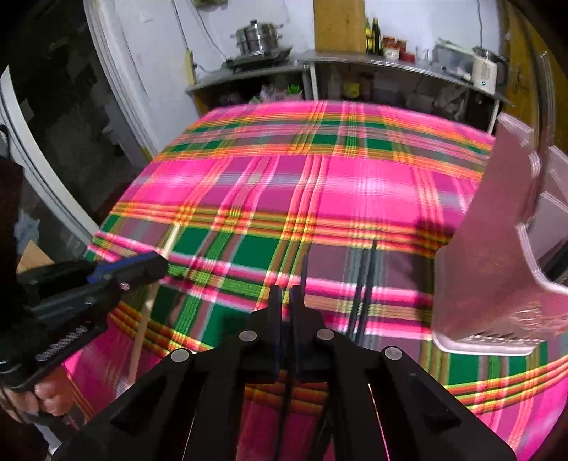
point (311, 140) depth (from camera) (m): 0.303
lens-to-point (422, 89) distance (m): 0.902
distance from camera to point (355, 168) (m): 0.247
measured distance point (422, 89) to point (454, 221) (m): 1.346
